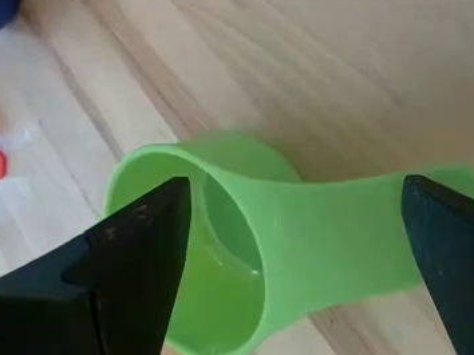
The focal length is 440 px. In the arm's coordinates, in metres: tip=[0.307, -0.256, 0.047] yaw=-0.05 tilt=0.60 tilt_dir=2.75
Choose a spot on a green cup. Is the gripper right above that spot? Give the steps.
Green cup: pixel (299, 249)
Spot straight below the gripper: (382, 148)
Gap right in the image ~ -0.011 m
Gap up in the image ~ -0.025 m
Image right, in the arm's axes = (cos(yaw), sin(yaw)) = (cos(-0.05), sin(-0.05)) = (0.999, -0.050)
Image up, in the arm's axes = (-sin(yaw), cos(yaw)) = (0.050, 0.999)
Move = gap right * image right + gap up * image up = -0.011 * (0.999, -0.050) + (-0.025) * (0.050, 0.999) = (-0.012, -0.024) m
Target = tip + move = (0.307, -0.256) + (-0.012, -0.024) = (0.295, -0.280) m
Length of the move = sqrt((-0.012)**2 + (-0.024)**2) = 0.027 m
Lined up (within 0.02 m)? 0.027 >= 0.02, so no
